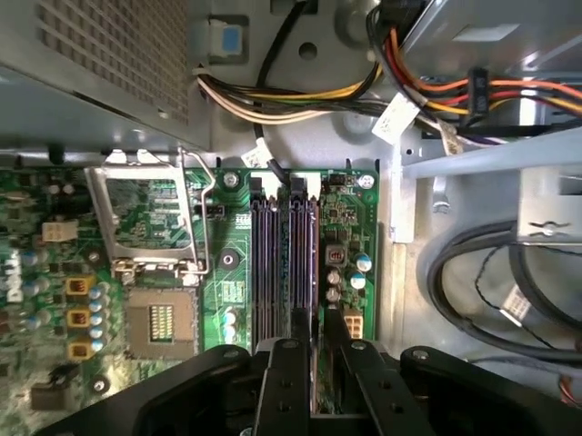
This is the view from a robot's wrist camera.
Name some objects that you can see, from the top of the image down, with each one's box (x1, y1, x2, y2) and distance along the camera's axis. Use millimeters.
1. metal CPU socket bracket: [85, 149, 216, 286]; 191 mm
2. green motherboard: [0, 168, 379, 436]; 201 mm
3. coiled black cable: [426, 221, 582, 364]; 197 mm

